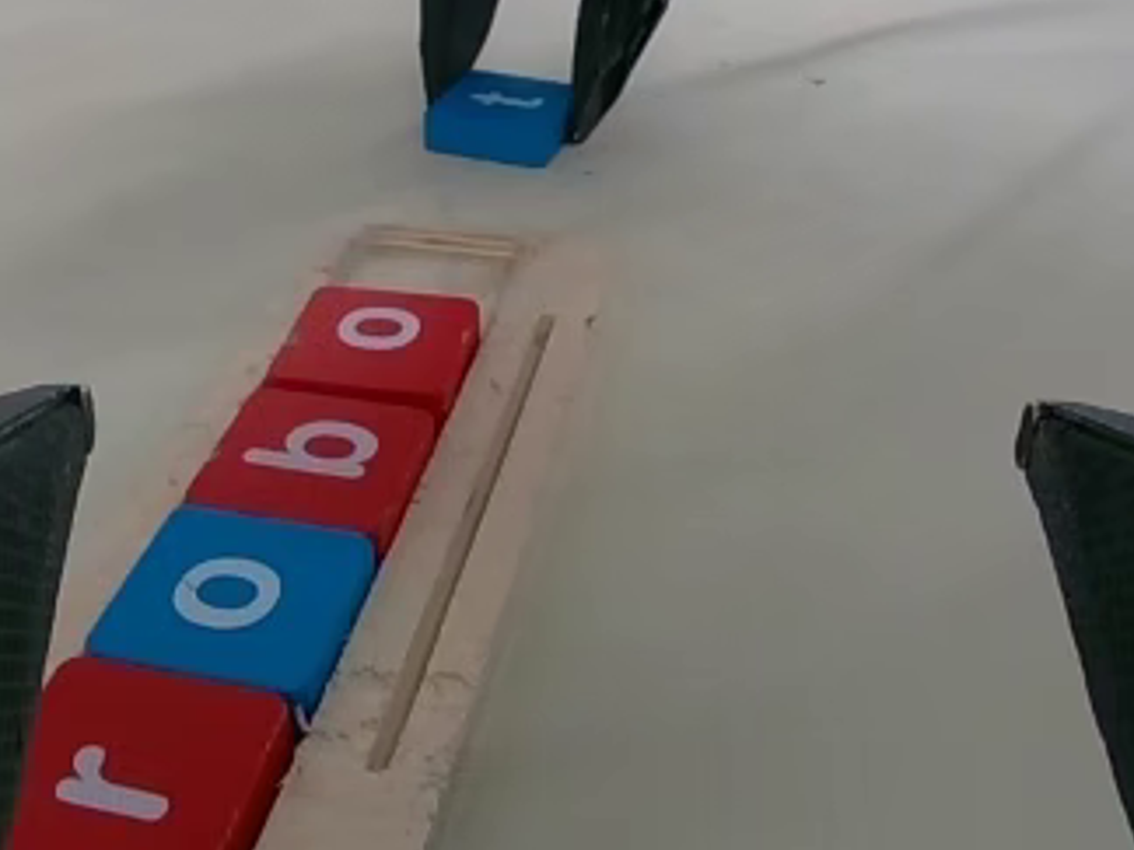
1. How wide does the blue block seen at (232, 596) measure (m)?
0.034
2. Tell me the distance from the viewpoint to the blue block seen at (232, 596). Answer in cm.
19.7
